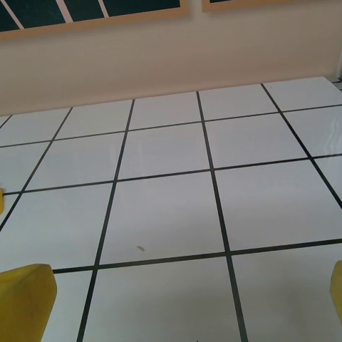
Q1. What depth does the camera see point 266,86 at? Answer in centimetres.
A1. Roughly 41.7 centimetres.

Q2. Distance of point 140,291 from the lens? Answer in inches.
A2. It's roughly 7.6 inches from the lens.

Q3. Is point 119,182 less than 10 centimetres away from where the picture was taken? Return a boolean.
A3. false

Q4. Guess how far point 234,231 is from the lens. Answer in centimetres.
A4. It's roughly 22.0 centimetres from the lens.

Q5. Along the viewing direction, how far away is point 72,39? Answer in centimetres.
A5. About 43.3 centimetres.

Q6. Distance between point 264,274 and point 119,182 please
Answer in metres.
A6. Just about 0.165 metres.

